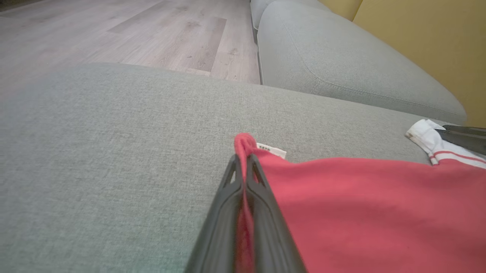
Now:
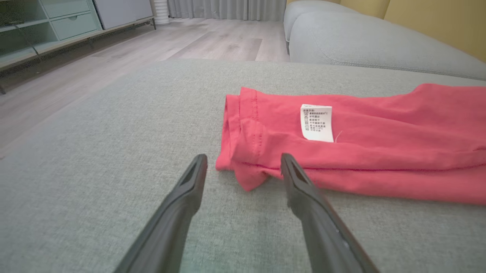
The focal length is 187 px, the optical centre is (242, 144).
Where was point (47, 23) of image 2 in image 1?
out of view
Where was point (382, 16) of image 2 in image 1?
[352, 18]
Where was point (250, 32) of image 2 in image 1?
[212, 8]
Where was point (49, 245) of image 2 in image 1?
out of view
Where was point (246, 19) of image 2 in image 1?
out of view
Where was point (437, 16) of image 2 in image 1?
[408, 31]
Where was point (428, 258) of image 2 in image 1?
out of view
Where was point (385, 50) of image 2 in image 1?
[372, 73]
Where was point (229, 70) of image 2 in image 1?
[196, 114]
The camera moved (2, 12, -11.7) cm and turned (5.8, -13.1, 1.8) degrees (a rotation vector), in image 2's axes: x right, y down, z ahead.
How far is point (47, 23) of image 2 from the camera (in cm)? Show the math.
In image 1: out of view, so can't triangulate
Depth: about 124.7 cm
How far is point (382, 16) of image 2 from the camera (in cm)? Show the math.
In image 1: (352, 18)
Lens distortion: too large to triangulate
Depth: about 125.0 cm
